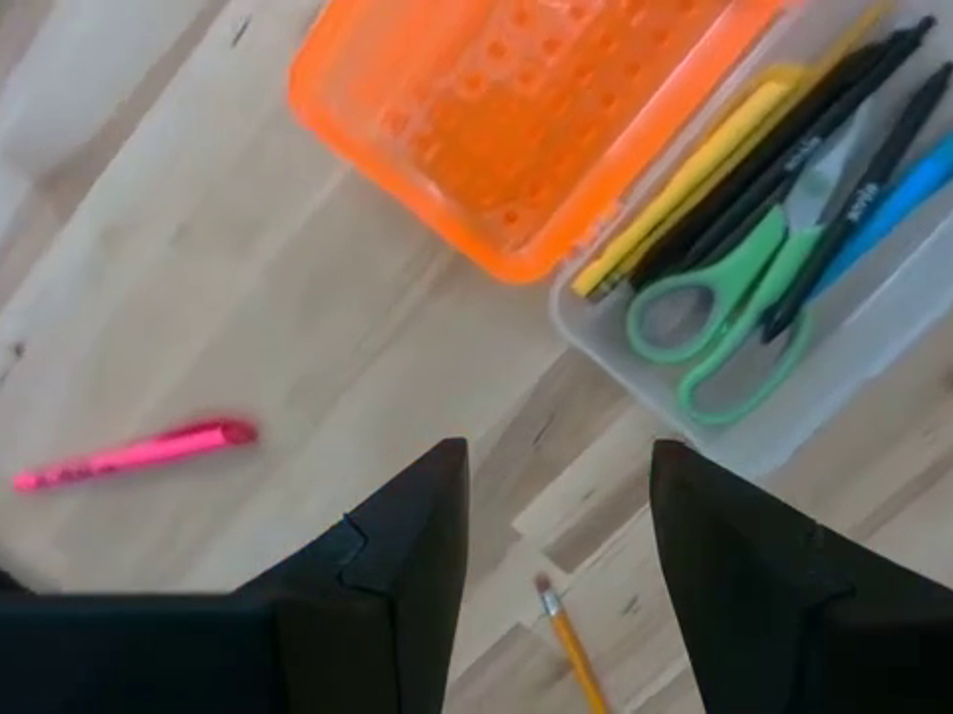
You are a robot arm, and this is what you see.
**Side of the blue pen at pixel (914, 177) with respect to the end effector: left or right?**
right

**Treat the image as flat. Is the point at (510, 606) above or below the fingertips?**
below

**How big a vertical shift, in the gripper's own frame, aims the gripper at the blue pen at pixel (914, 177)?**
up: 0.036 m

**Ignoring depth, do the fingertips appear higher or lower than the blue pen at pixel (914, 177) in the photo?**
lower

